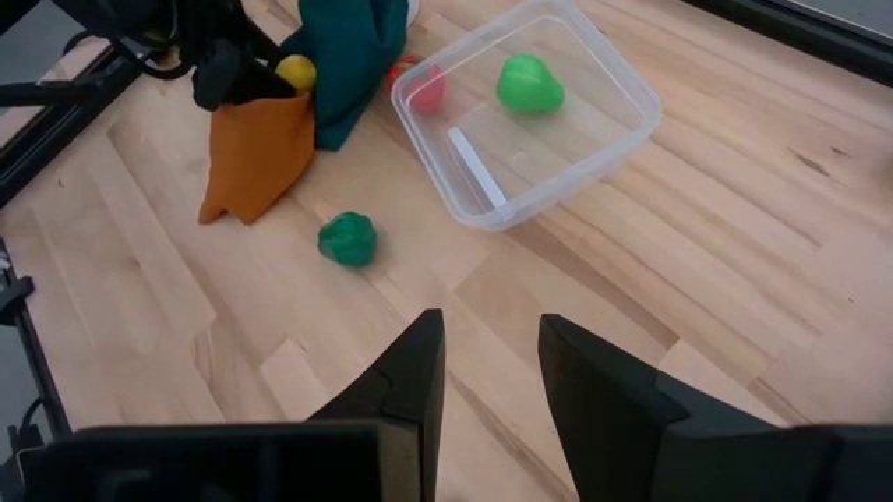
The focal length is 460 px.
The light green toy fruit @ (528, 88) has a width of 2 inches.
